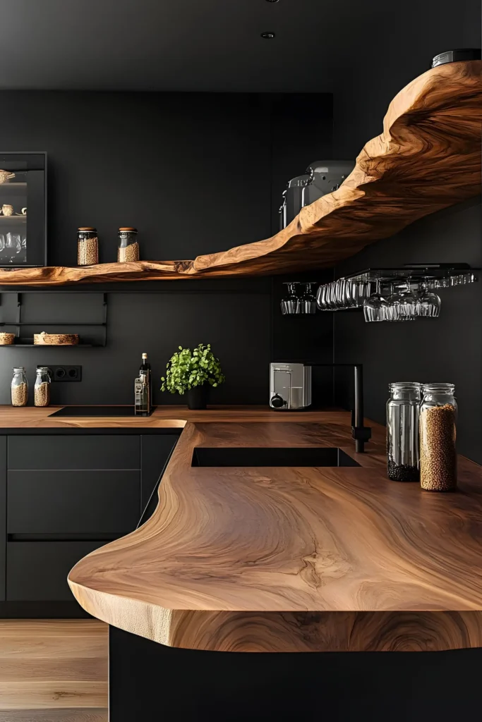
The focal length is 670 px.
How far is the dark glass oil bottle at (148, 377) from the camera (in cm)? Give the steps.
Opposite edges: (142, 353), (150, 413)
True span: about 31.5 cm
Span in the image = sqrt((150 - 142)^2 + (413 - 353)^2) = 61 px
Distance = focal length * true span / span in the image = 670 * 31.5 / 61 = 346.0 cm
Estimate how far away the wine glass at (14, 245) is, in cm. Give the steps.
Opposite edges: (12, 233), (12, 262)
True span: about 15.1 cm
Span in the image = 262 - 233 = 29 px
Distance = focal length * true span / span in the image = 670 * 15.1 / 29 = 348.9 cm
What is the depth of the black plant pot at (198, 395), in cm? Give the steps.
Opposite edges: (198, 385), (198, 410)
True span: about 12.7 cm
Span in the image = 410 - 385 = 25 px
Distance = focal length * true span / span in the image = 670 * 12.7 / 25 = 340.4 cm
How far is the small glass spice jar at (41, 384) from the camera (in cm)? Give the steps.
Opposite edges: (43, 366), (41, 407)
True span: about 21.4 cm
Span in the image = sqrt((43 - 41)^2 + (407 - 366)^2) = 41 px
Distance = focal length * true span / span in the image = 670 * 21.4 / 41 = 349.7 cm
